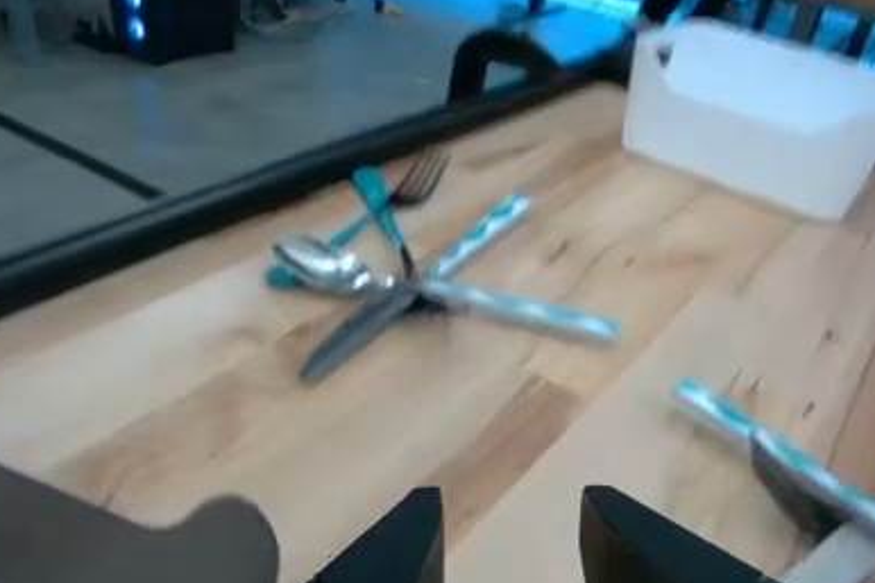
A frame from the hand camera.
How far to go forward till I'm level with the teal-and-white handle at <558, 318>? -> 264 millimetres in the pointing direction.
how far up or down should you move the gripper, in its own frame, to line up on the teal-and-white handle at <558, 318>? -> Go 36 millimetres down.
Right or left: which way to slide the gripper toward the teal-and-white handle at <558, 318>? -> Looks like right.
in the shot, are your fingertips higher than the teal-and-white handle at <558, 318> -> No.
